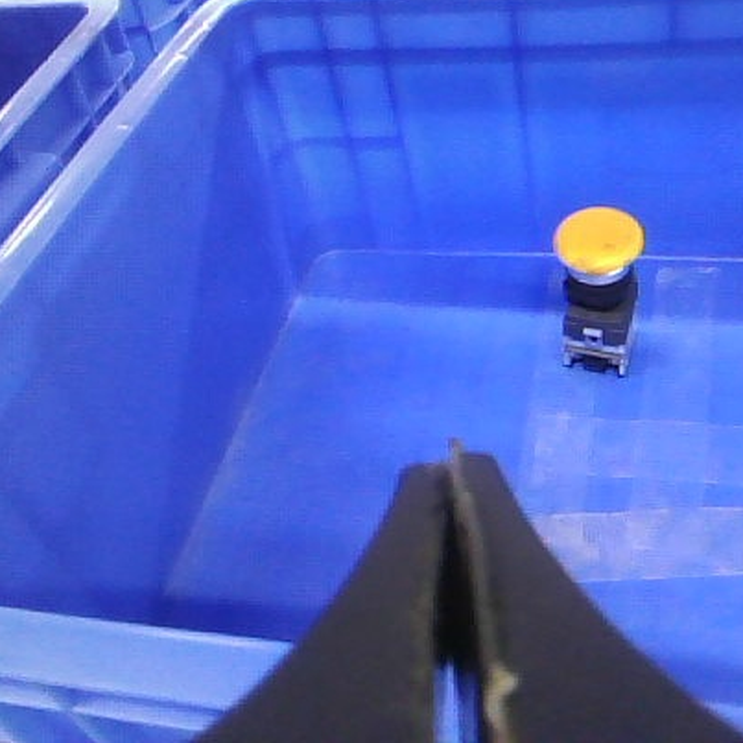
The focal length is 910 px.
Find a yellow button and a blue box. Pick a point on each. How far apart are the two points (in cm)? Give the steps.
Yellow button: pixel (596, 240), depth ≈ 39.3 cm
Blue box: pixel (284, 281), depth ≈ 49.4 cm
Gap across the image ≈ 15.2 cm
Depth gap = 49.4 − 39.3 = 10.1 cm
Straight-line distance = √(gap across the image² + depth gap²) = √(15.2² + 10.1²) = 18.2 cm
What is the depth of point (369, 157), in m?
0.476
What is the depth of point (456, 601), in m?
0.093
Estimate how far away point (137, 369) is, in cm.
35.7
